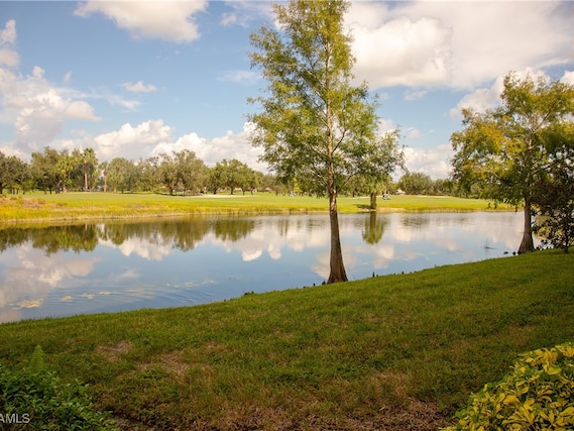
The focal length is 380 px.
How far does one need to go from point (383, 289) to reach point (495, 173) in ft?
51.6

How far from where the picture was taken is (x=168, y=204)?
2756 inches

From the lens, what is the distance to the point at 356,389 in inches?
251

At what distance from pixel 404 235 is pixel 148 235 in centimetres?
2645

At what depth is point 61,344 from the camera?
8618mm

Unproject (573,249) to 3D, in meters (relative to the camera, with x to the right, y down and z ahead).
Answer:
(14.02, 1.68, 18.96)

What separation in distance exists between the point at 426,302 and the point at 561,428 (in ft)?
29.8

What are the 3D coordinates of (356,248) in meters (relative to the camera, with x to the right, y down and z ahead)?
(5.77, 2.76, 31.96)

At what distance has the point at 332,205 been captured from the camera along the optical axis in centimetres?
1899

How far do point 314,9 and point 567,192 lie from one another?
14.4 m

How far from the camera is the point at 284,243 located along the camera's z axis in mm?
34906

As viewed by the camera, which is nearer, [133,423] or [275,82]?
[133,423]

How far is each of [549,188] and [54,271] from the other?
27.1m

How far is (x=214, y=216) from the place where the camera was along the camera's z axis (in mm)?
61458

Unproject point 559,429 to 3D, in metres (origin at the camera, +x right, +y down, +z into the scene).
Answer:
(1.63, 1.28, 2.32)

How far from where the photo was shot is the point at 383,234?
4141 cm

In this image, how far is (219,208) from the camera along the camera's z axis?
69.2 m

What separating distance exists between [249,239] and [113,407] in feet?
101

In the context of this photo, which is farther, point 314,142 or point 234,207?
point 234,207

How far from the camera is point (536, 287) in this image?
455 inches

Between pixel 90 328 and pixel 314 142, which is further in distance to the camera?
pixel 314 142

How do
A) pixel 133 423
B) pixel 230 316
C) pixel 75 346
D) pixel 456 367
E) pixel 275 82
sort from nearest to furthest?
pixel 133 423
pixel 456 367
pixel 75 346
pixel 230 316
pixel 275 82

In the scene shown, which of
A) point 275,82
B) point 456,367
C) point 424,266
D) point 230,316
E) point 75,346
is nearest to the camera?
point 456,367
